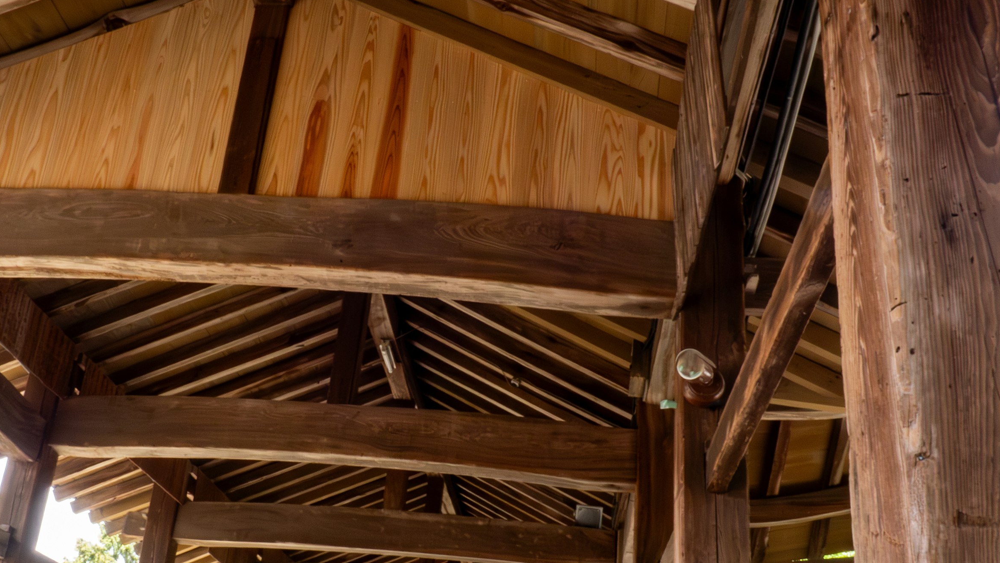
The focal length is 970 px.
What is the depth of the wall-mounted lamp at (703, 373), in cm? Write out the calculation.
Edges: (697, 349), (697, 406)
True size: about 18.8 cm
Size in pixels = 406 - 349 = 57 px
Distance = focal length * true size / size in pixels = 970 * 18.8 / 57 = 319.9 cm
